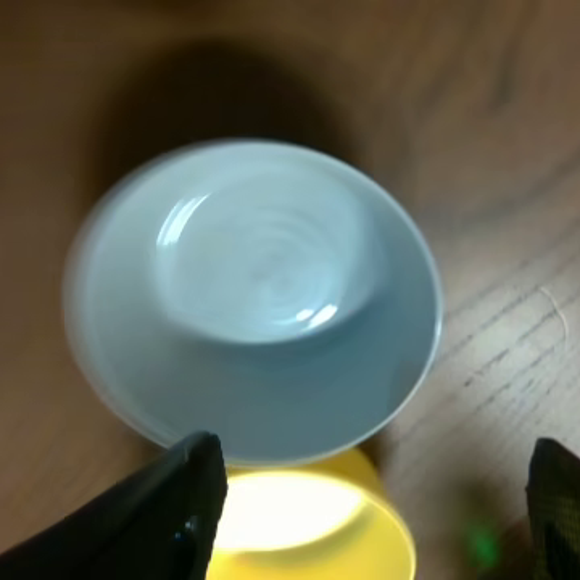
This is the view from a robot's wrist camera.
How much left-right adjustment before the fingers are lined up with the yellow bowl seen at (311, 522)? Use a full sentence.
The left/right gap between the gripper fingers and the yellow bowl seen at (311, 522) measures 3.1 cm left.
How far forward is the yellow bowl seen at (311, 522), measured from the fingertips along where the gripper points? Use a full sentence.
Measured along the approach axis, the fingertips are short of the yellow bowl seen at (311, 522) by 12.8 cm.
Should the gripper go up or down in the onboard camera view so it's aimed squarely at the yellow bowl seen at (311, 522)? Use a full sentence.
For pointing at the yellow bowl seen at (311, 522), the required shift in the wrist image is down.
